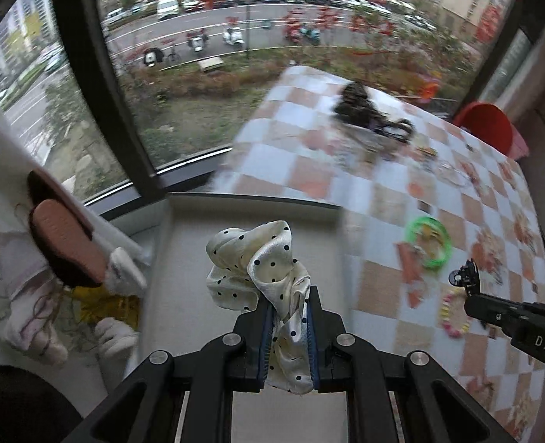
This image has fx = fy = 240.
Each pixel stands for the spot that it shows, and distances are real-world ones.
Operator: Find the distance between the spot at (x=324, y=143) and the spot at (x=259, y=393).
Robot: 372mm
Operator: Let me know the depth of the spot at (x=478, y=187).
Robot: 370mm
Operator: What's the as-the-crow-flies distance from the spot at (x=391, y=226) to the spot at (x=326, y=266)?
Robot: 122mm
